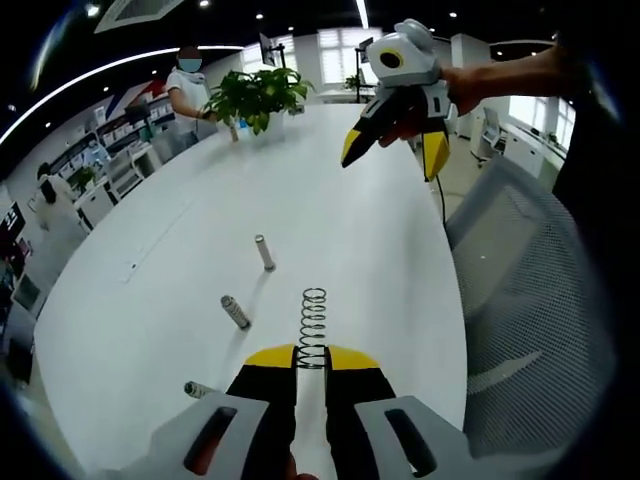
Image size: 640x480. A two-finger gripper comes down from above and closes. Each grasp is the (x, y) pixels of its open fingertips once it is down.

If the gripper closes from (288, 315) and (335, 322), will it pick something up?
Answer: No

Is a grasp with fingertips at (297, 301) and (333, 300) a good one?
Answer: Yes

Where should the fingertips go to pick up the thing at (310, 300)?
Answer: [[290, 297], [342, 305]]

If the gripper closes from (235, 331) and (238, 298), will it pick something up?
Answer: Yes

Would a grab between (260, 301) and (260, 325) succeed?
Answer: No

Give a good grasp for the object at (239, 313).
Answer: [[224, 325], [249, 304]]

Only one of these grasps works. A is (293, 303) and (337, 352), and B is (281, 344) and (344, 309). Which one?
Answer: B

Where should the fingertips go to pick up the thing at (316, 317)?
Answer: [[287, 352], [336, 303]]

